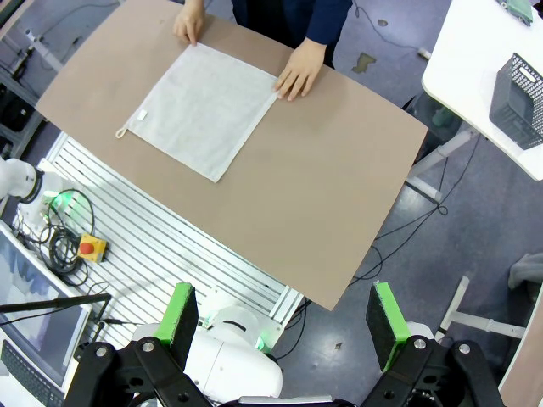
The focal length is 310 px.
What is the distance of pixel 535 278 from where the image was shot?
1274 millimetres

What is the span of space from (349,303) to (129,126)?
1.38m

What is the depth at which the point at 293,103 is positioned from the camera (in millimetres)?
824

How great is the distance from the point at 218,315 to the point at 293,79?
66.5cm

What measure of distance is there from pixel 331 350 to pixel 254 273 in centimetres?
97.9

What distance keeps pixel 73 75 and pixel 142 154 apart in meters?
0.47

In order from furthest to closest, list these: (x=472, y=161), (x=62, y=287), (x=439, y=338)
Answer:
1. (x=472, y=161)
2. (x=439, y=338)
3. (x=62, y=287)

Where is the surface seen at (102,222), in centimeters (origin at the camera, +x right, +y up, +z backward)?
(-56.1, -4.0, -90.3)

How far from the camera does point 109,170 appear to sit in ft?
3.05

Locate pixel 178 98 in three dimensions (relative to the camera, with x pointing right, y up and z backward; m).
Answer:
(-0.274, 0.323, -0.824)

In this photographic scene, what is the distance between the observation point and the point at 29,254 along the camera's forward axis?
0.82 m

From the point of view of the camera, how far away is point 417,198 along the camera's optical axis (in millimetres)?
1691

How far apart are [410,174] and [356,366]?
1127mm

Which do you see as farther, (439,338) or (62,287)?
(439,338)

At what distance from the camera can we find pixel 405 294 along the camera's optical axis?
1.60 m

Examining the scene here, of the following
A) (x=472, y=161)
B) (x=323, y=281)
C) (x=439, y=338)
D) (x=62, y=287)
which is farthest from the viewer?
(x=472, y=161)

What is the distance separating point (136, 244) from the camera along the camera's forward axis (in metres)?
0.89

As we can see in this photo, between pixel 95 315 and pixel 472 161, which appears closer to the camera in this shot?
pixel 95 315

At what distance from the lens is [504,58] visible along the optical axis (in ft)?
2.93

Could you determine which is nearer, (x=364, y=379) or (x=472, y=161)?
(x=364, y=379)

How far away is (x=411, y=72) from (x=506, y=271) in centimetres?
150.8

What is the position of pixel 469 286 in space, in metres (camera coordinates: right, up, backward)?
(1.215, -0.470, -1.599)

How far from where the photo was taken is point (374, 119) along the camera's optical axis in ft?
2.69
